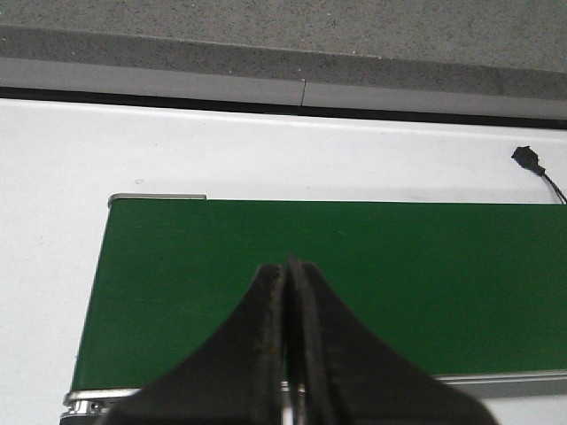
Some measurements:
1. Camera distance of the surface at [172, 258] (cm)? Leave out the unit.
33.4
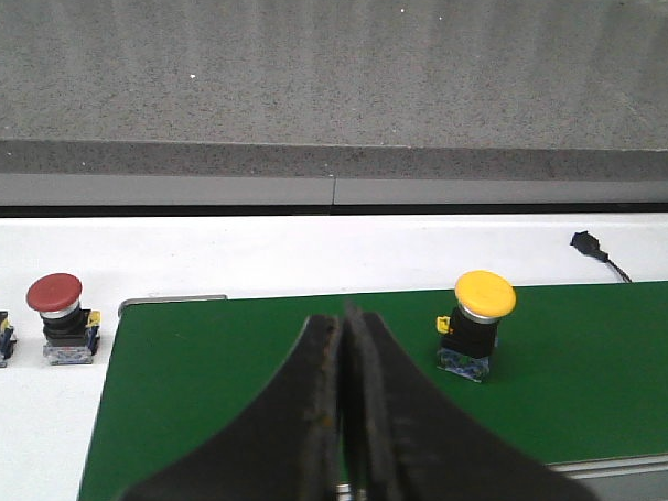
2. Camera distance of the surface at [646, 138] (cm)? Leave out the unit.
60.7
